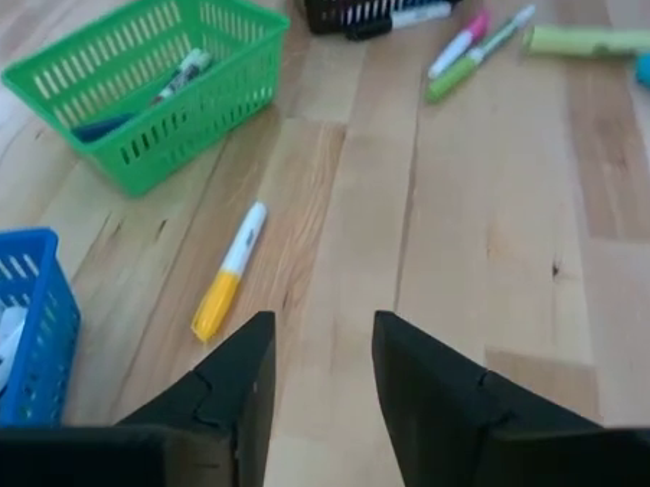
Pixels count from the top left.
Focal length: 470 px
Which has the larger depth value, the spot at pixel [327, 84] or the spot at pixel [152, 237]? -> the spot at pixel [327, 84]
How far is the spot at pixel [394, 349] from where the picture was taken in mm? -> 90 mm
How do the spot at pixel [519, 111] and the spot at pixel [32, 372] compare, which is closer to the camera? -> the spot at pixel [32, 372]
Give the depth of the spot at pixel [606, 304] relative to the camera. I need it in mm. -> 233 mm
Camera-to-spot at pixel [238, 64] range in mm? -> 280 mm
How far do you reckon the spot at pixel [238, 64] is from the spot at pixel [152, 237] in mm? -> 116 mm
